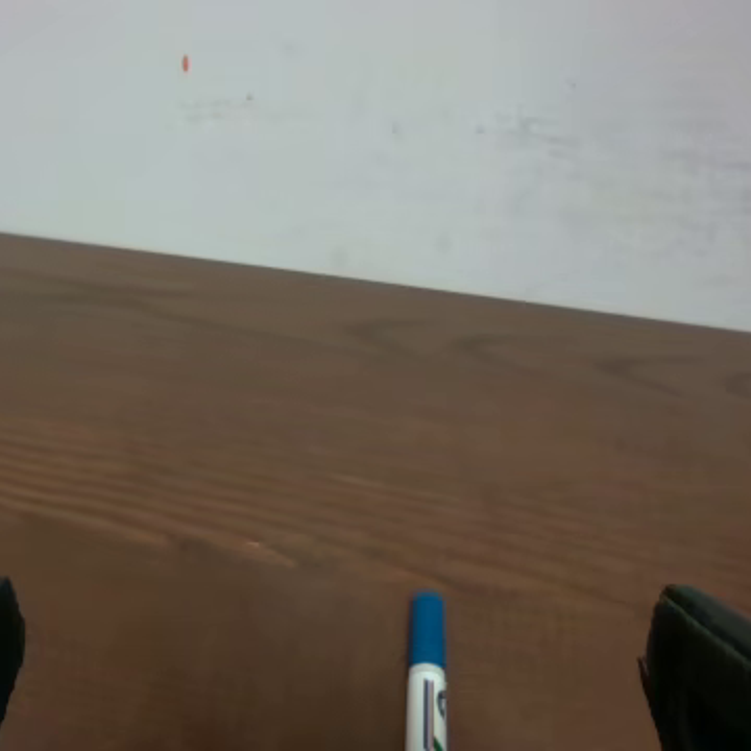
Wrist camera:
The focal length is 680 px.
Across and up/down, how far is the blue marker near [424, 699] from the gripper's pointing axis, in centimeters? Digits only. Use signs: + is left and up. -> (-3.6, -14.5)
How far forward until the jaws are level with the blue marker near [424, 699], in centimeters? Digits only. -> 10.1
